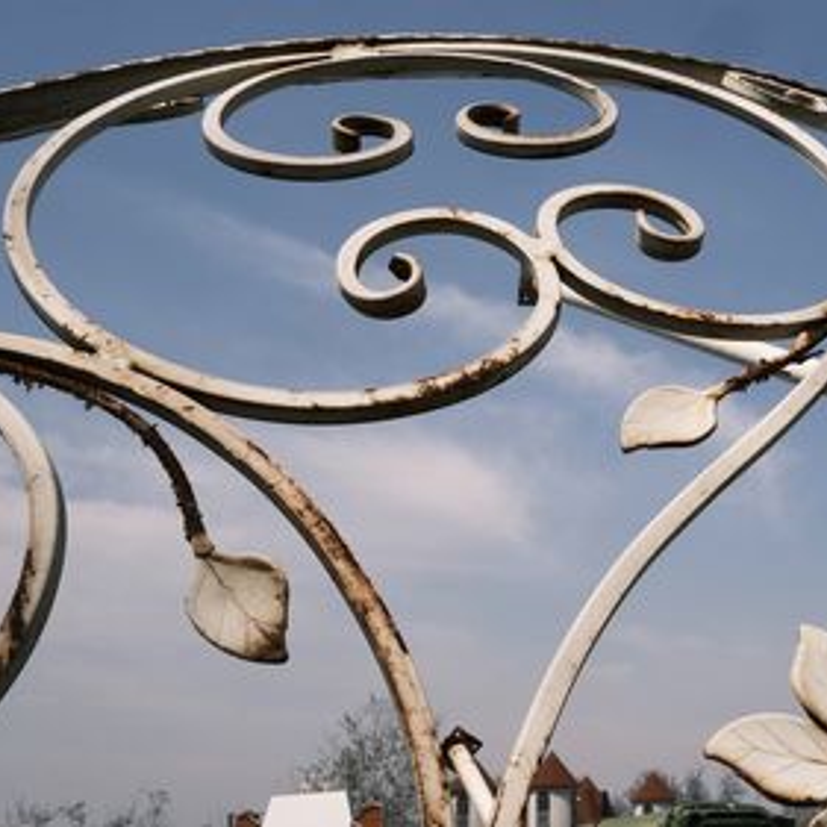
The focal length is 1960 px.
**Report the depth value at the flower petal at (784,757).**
110.9 cm.

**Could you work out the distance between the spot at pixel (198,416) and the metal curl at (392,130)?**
33.2 cm.

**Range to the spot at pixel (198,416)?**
112.2 cm.

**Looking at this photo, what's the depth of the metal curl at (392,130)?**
137.4 cm.

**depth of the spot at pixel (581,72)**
146.1 cm.

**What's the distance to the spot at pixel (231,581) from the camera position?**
111.5 cm.

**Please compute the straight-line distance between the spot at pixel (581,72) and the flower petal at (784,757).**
58.5 cm.

